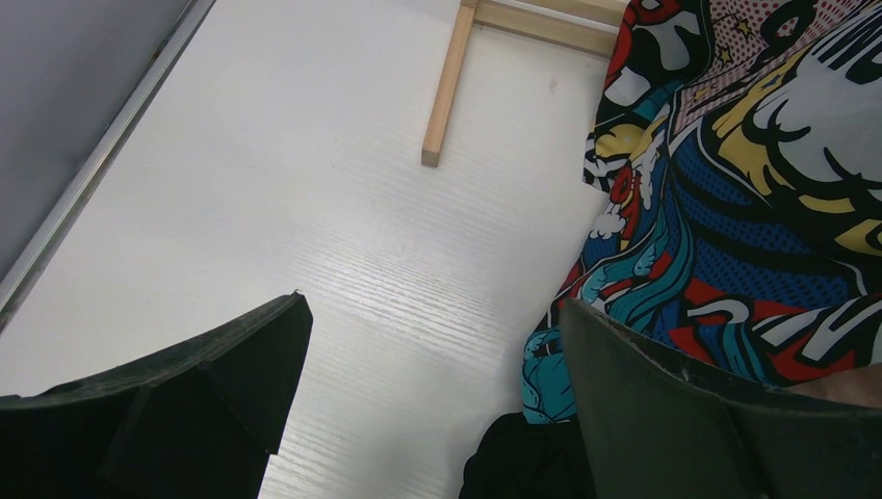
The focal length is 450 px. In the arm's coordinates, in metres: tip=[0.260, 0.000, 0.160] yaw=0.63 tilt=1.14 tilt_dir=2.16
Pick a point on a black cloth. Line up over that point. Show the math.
Black cloth: at (527, 463)
Where the gripper would land: (418, 338)
Gap right in the image ≈ 0.057 m
Gap up in the image ≈ -0.068 m
Image right, in the arm's axes = (cos(yaw), sin(yaw)) = (cos(0.63), sin(0.63)) = (0.808, 0.589)
Image up, in the arm's axes = (-sin(yaw), cos(yaw)) = (-0.589, 0.808)
Move = gap right × image right + gap up × image up = 0.057 × (0.808, 0.589) + (-0.068) × (-0.589, 0.808) = (0.086, -0.021) m
Goal = tip + move = (0.260, 0.000) + (0.086, -0.021) = (0.346, -0.021) m
Length of the move = √(0.086² + (-0.021)²) = 0.089 m
Lined up before the move (within 0.02 m)? 0.089 ≥ 0.02, so no
